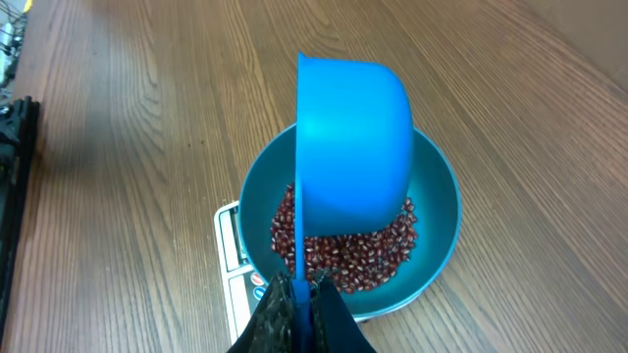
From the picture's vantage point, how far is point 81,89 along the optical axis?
1.725 ft

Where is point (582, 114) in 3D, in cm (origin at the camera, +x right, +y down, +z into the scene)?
(30.1, -6.8, 35.0)

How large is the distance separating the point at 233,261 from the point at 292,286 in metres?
0.26

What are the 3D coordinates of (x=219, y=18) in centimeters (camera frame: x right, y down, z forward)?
(-15.8, -27.1, 54.6)

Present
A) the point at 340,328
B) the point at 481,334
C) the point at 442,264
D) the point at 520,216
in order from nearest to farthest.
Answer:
the point at 340,328
the point at 442,264
the point at 481,334
the point at 520,216

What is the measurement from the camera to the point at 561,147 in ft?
1.10

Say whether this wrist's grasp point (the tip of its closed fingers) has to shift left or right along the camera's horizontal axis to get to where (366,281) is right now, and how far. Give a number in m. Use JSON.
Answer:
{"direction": "right", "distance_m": 0.046}

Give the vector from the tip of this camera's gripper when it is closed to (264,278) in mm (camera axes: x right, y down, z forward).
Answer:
(-32, 38, 129)

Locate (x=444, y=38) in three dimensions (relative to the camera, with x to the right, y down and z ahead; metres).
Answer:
(0.184, -0.188, 0.435)

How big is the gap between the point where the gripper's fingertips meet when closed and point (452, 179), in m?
0.17

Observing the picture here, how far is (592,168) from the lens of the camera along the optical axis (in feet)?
1.05

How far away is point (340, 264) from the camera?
270mm

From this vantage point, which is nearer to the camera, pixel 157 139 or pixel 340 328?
pixel 340 328

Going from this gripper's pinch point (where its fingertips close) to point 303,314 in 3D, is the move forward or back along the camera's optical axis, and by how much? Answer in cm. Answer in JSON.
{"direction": "back", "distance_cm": 2.2}

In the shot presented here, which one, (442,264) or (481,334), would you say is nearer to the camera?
(442,264)

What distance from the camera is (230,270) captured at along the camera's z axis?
0.32 m

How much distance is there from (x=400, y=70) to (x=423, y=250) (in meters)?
0.26

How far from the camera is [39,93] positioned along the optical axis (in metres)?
0.54

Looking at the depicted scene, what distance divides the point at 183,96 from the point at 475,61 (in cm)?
40.8

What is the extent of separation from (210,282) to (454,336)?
0.24m

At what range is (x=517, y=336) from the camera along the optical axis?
0.27 metres

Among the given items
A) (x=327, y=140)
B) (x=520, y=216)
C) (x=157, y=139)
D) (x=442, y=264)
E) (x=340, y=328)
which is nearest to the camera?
(x=340, y=328)

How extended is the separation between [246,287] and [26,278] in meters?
0.29

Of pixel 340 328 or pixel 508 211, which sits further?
pixel 508 211

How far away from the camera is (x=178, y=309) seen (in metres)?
0.33

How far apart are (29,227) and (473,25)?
25.79 inches

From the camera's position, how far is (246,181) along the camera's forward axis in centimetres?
26.4
